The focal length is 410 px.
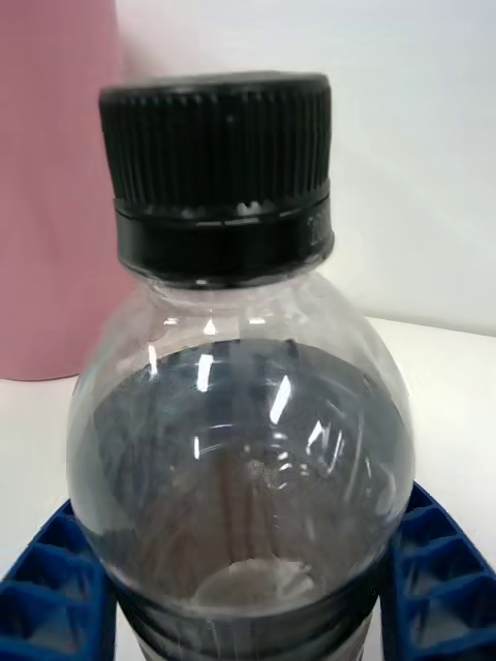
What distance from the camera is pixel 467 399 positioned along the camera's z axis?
26.1 centimetres

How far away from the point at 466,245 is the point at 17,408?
332mm

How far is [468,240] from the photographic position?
0.965 feet

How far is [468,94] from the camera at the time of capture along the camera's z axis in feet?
0.81

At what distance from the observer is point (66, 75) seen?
20.1 centimetres

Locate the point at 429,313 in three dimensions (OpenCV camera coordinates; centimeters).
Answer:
(15.3, -1.7, 33.3)

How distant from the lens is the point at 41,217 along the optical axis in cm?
22.5

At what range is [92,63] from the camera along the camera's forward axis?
21.2cm

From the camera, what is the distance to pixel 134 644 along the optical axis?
154mm

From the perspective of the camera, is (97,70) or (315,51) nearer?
(97,70)

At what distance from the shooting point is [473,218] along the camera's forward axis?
0.28 metres

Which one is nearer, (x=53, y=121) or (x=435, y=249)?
(x=53, y=121)

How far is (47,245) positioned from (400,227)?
243 millimetres

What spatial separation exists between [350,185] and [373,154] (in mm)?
25

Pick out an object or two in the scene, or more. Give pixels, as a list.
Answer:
- ribbed black screw cap (220, 165)

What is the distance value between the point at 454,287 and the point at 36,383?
318 millimetres

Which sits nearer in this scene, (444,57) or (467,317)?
(444,57)

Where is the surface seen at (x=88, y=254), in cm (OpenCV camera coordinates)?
(-9.6, -4.9, 25.0)
